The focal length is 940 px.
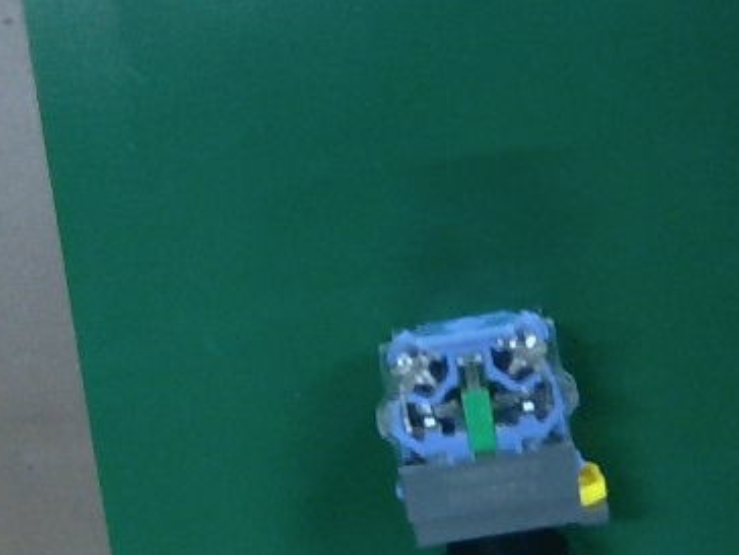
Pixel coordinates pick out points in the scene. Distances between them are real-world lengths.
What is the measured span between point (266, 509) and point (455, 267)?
0.063 metres

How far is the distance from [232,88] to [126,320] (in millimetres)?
51

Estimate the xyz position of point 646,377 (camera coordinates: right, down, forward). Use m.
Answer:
(0.056, 0.020, 0.185)

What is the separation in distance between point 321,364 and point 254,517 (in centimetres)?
3.5

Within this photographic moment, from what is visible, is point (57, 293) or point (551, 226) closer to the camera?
point (551, 226)

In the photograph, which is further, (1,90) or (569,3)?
(1,90)

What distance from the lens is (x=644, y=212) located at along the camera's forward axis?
181 millimetres

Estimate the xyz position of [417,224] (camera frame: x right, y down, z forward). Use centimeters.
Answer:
(0.9, -1.0, 18.6)

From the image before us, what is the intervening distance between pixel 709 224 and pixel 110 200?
0.388 ft

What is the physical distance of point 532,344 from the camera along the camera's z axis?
168 mm

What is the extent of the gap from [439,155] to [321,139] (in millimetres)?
23

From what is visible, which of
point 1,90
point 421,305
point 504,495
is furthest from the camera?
point 1,90

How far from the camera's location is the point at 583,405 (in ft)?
0.614

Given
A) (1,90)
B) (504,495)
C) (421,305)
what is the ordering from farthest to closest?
(1,90), (421,305), (504,495)

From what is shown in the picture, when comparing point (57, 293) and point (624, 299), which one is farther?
point (57, 293)

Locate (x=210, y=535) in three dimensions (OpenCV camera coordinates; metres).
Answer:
(-0.032, 0.053, 0.198)

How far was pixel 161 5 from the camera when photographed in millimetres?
185

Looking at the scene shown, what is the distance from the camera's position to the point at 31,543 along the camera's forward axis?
0.281 m

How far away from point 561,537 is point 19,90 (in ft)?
0.616

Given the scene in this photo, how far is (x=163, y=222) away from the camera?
191mm

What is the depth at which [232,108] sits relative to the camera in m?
0.187

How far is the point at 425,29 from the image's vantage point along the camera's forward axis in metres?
0.181

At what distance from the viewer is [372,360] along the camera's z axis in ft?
0.624
